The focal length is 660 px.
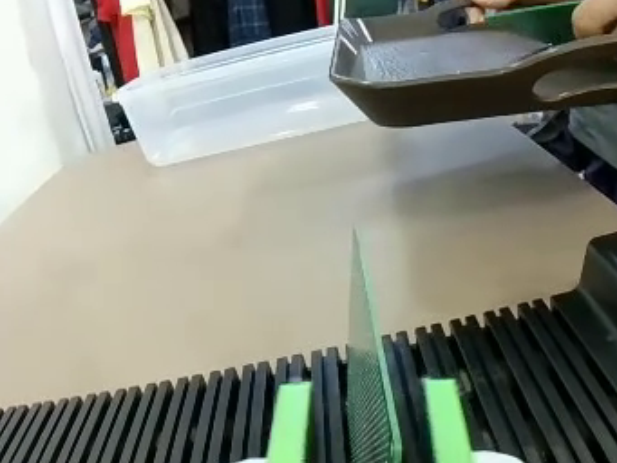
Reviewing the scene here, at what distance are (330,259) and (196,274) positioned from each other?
9.8 centimetres

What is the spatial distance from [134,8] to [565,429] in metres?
1.925

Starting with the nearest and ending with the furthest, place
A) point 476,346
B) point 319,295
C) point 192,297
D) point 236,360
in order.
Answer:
point 476,346 → point 236,360 → point 319,295 → point 192,297

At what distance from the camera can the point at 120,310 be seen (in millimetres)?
431

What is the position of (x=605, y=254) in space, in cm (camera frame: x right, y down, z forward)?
(12.4, 0.9, 25.5)

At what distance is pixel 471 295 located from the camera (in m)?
0.345

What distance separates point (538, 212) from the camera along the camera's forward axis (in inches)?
16.51

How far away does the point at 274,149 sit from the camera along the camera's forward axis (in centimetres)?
74.0

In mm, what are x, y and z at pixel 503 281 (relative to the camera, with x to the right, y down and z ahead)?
(107, 27, 349)

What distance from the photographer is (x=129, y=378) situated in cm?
34.4

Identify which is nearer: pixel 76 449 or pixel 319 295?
pixel 76 449

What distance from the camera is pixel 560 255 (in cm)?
35.8

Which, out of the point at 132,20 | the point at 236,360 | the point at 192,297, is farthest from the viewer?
the point at 132,20

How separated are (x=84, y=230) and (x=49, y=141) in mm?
1473

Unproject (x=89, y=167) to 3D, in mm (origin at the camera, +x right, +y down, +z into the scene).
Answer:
(-320, -93, 916)

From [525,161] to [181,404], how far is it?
361mm

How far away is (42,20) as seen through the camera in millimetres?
1961

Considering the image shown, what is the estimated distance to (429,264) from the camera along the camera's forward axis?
1.278ft

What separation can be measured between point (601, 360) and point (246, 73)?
56.6 centimetres

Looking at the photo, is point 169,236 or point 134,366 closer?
point 134,366

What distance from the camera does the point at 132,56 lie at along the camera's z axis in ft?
6.734

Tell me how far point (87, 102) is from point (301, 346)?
212.6 centimetres
